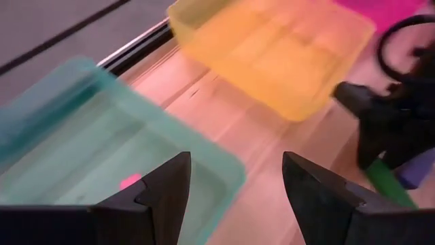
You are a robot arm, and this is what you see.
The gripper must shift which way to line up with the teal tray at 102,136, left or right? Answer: left
